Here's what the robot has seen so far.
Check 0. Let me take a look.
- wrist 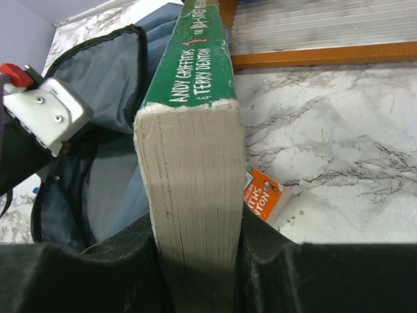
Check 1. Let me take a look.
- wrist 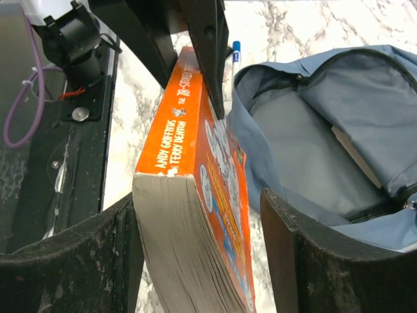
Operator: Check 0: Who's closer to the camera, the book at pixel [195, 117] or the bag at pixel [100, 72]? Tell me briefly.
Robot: The book.
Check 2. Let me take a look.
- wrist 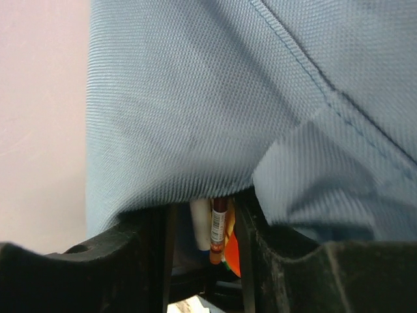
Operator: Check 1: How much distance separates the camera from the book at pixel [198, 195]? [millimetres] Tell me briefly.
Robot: Around 107 mm.
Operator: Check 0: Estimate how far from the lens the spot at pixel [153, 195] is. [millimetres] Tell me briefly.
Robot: Roughly 73 mm.
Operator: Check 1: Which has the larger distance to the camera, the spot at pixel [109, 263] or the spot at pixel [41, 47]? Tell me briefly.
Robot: Probably the spot at pixel [41, 47].
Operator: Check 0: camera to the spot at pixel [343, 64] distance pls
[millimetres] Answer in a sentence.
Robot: That's 363 mm.
